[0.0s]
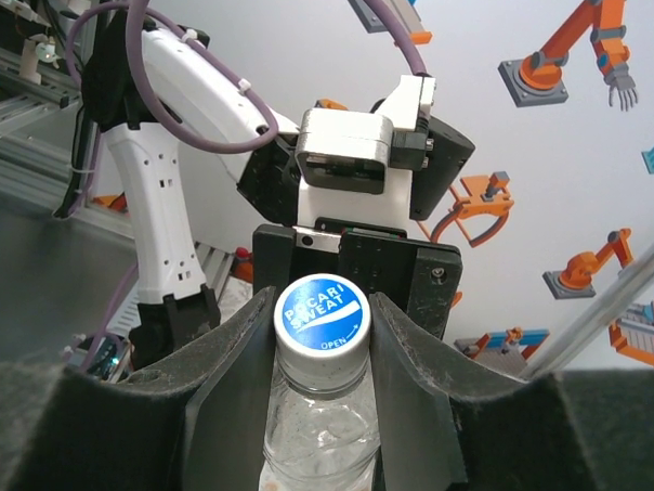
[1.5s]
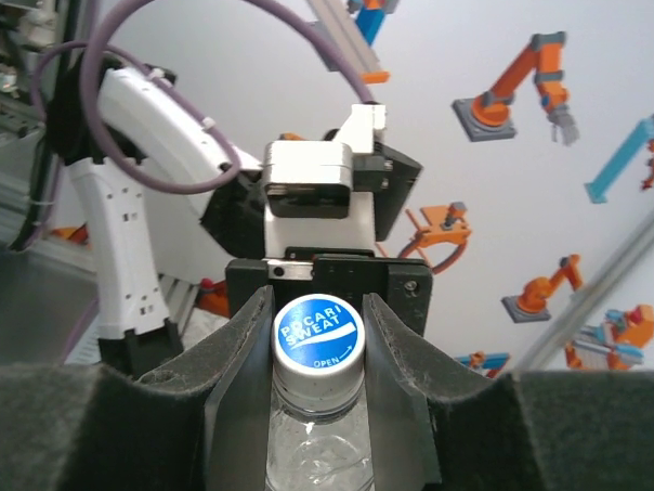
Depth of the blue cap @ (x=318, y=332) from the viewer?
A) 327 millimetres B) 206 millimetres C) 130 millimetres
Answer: C) 130 millimetres
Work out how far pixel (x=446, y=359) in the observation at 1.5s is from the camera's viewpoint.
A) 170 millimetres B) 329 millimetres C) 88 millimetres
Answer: C) 88 millimetres
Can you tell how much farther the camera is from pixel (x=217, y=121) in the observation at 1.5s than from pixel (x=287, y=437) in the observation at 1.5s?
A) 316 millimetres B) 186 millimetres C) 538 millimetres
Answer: C) 538 millimetres
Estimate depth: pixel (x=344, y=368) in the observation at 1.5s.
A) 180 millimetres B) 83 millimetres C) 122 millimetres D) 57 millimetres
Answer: C) 122 millimetres
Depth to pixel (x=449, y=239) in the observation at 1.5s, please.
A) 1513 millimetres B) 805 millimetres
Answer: B) 805 millimetres
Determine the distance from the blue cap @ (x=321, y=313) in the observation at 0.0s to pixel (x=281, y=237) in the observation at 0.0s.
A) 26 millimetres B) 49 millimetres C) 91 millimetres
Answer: C) 91 millimetres
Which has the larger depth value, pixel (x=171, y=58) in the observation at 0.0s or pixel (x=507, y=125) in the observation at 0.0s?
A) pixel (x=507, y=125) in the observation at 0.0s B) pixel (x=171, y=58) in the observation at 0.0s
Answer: A) pixel (x=507, y=125) in the observation at 0.0s
